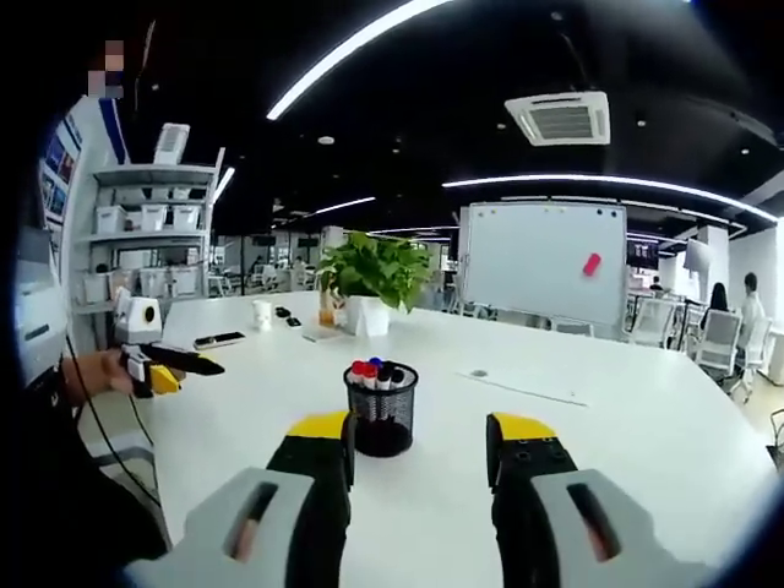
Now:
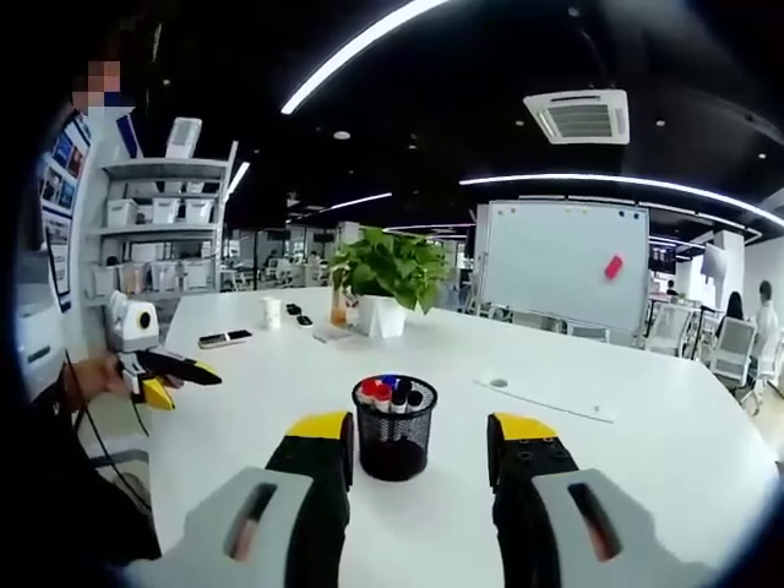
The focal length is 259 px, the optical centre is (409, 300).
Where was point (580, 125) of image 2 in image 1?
[561, 127]
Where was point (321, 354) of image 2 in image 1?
[311, 353]
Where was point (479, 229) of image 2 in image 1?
[462, 231]
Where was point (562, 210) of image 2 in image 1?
[541, 210]
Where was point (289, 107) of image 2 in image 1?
[275, 112]
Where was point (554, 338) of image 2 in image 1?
[538, 334]
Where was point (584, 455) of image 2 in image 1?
[561, 434]
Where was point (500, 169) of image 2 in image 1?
[482, 172]
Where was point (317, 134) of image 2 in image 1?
[302, 139]
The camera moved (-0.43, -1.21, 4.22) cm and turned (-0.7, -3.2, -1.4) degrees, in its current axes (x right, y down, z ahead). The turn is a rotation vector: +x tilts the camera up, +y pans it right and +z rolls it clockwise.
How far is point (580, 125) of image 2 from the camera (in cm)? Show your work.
Same point in image 1: (561, 127)
Lens distortion: too large to triangulate
Depth ≈ 162.7 cm
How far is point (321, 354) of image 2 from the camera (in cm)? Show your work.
Same point in image 1: (311, 353)
Lens distortion: small
With the camera's turn undone = (311, 353) rotated by (0.7, 3.2, 1.4) degrees = (326, 347)
Parallax in y = 347 - 354 = -7 px, too small to triangulate
Depth ≈ 60.7 cm
